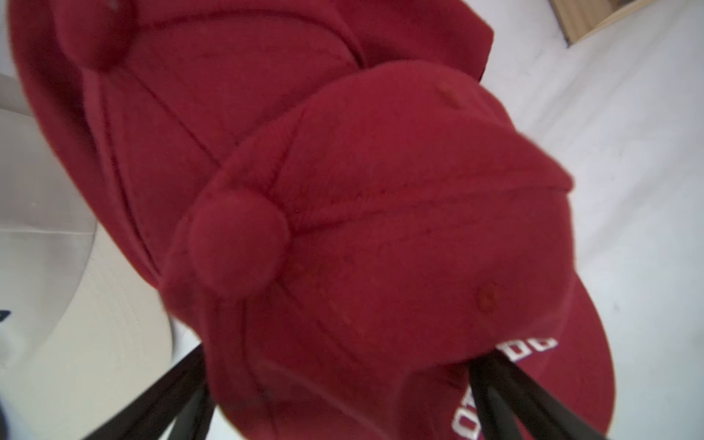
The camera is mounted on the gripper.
* **the surface at <515, 77> or the surface at <97, 101> nearer camera:** surface at <97, 101>
* **sensor-to-surface at <125, 380> distance (metres):** 0.169
* **lens-to-surface at <473, 385> distance (metres):** 0.081
* **the surface at <490, 422> depth estimate (metres):** 0.079
